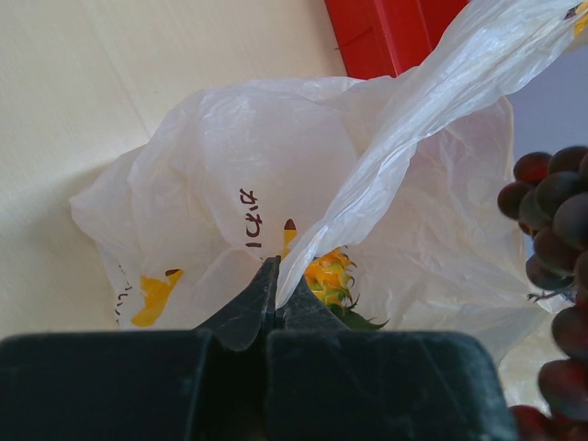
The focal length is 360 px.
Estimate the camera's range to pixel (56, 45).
Approx. 25.0 centimetres.
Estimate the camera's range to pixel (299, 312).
Approx. 8.9 centimetres.
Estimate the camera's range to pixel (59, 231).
Approx. 24.2 centimetres.
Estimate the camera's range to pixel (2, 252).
Approx. 22.1 centimetres.
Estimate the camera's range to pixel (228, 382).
Approx. 4.9 centimetres.
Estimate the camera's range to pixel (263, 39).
Approx. 37.8 centimetres.
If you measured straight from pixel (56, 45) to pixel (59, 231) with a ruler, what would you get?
Approx. 13.1 centimetres.
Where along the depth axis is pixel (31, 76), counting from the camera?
Approx. 23.9 centimetres.
